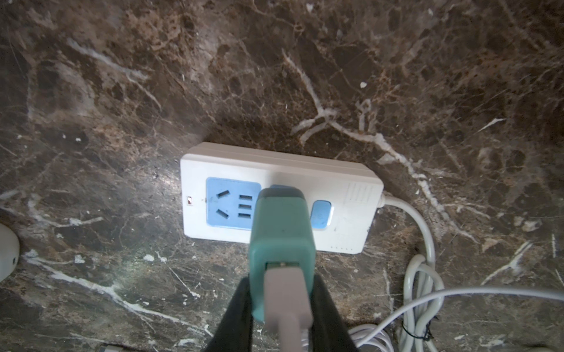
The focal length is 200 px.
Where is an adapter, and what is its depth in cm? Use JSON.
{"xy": [280, 225], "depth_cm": 8.1}
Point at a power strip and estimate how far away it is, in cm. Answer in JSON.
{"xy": [275, 166], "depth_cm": 12.1}
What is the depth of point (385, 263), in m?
0.19
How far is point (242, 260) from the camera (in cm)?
18.4
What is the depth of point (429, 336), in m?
0.19
